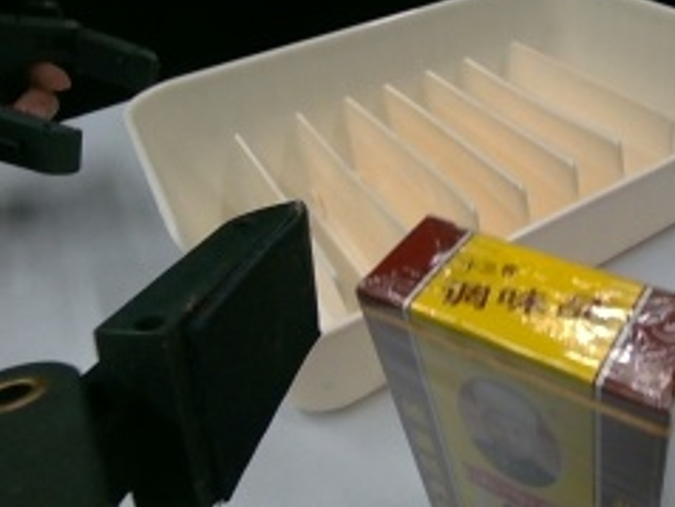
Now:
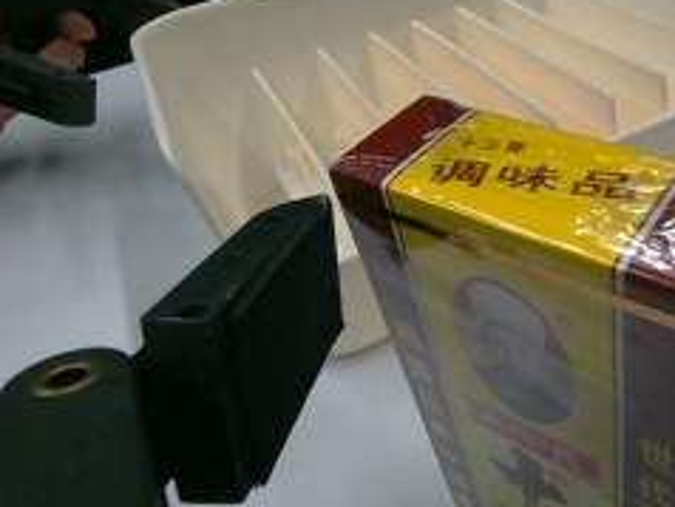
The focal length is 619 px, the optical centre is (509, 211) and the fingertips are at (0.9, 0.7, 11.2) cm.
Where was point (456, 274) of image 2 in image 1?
[462, 373]
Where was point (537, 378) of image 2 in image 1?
[529, 453]
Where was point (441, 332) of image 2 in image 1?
[446, 414]
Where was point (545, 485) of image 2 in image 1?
out of view
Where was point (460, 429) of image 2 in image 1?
[458, 488]
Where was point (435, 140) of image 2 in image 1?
[442, 263]
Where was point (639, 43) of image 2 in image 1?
[596, 110]
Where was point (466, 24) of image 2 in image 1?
[436, 88]
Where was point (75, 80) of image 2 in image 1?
[60, 132]
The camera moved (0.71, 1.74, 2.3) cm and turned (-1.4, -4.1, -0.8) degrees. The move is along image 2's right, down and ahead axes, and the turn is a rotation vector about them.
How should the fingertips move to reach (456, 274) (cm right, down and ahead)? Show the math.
In image 1: (462, 373)
Lens distortion: small
With the camera's turn undone = (462, 373) rotated by (1.4, 4.1, 0.8) degrees = (504, 356)
Parallax in y = 356 − 274 = 82 px
Pixels from centre = 356 − 211 = 145 px
Depth = (focal length × move down − pixels from centre × move ahead) ÷ parallax = (619 × 1.74 − 145 × 2.3) ÷ 82 = (1077.06 − 333.5) ÷ 82 = 743.56 ÷ 82 = 9.1 cm
Right of the camera = (x − centre x) × depth ÷ focal length = (456 − 509) × 9.1 ÷ 619 = -0.8 cm
Down from the camera = (y − centre y) × depth ÷ focal length = (274 − 211) × 9.1 ÷ 619 = 0.9 cm
Offset = (right, down, depth) − fingertips = (-0.8, 0.9, 9.1) − (0.9, 0.7, 11.2) = (-1.7, 0.2, -2.1) cm
Between the fingers? yes
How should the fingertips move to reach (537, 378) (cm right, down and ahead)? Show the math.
In image 1: (529, 453)
Lens distortion: small
With the camera's turn undone = (529, 453) rotated by (1.4, 4.1, 0.8) degrees = (570, 437)
Parallax in y = 437 − 378 = 59 px
Pixels from centre = 437 − 211 = 226 px
Depth = (focal length × move down − pixels from centre × move ahead) ÷ parallax = (619 × 1.74 − 226 × 2.3) ÷ 59 = (1077.06 − 519.8) ÷ 59 = 557.26 ÷ 59 = 9.4 cm
Right of the camera = (x − centre x) × depth ÷ focal length = (537 − 509) × 9.4 ÷ 619 = 0.4 cm
Down from the camera = (y − centre y) × depth ÷ focal length = (378 − 211) × 9.4 ÷ 619 = 2.5 cm
Offset = (right, down, depth) − fingertips = (0.4, 2.5, 9.4) − (0.9, 0.7, 11.2) = (-0.5, 1.8, -1.8) cm
Between the fingers? maybe
